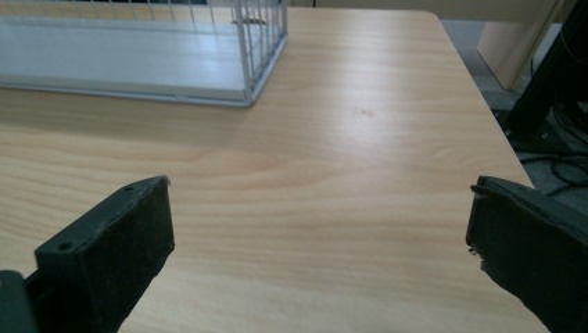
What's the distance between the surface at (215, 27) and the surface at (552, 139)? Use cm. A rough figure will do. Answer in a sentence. Going straight from the surface at (215, 27) to the surface at (552, 139) covers 124cm.
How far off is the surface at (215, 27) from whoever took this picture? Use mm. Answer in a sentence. The camera sees the surface at (215, 27) at a depth of 360mm.
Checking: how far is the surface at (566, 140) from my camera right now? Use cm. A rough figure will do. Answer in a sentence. The camera is separated from the surface at (566, 140) by 106cm.
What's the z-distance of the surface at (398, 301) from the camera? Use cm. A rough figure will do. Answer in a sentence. The depth of the surface at (398, 301) is 13cm.
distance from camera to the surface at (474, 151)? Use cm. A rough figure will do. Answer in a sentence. The range from the camera to the surface at (474, 151) is 21cm.
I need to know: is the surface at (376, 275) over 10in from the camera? no
